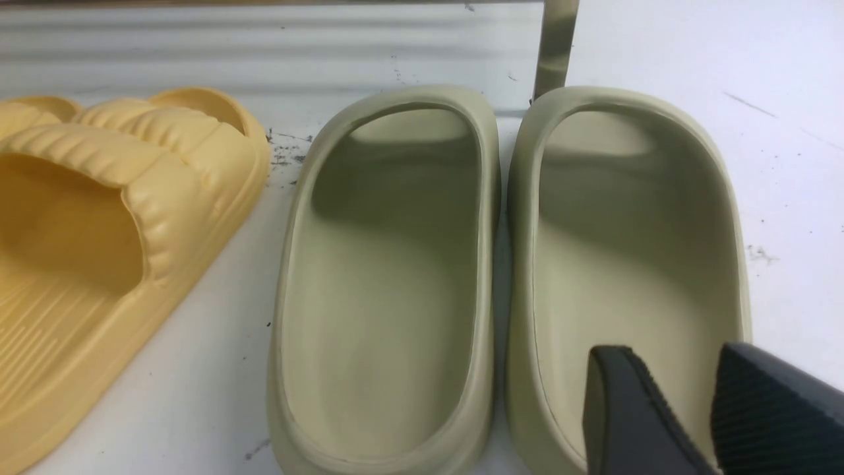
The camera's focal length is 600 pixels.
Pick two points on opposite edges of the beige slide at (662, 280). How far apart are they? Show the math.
Actual size ≈ 11.0 cm
Edge pixels: (512, 280), (747, 280)
Size in pixels = 747 - 512 = 235 px
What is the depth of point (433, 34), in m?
0.49
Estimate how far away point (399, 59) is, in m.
0.47
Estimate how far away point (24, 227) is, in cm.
31.7
